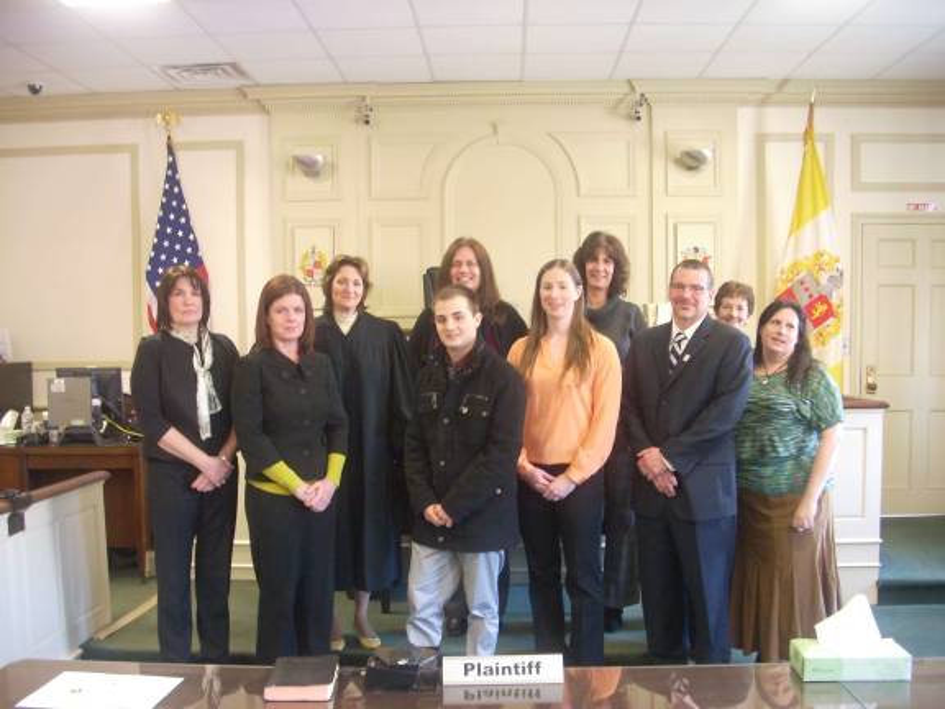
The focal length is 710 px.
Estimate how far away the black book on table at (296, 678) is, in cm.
137.0
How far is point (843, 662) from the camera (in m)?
1.42
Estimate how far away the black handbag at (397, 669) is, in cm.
141.0
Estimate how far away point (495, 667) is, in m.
1.42
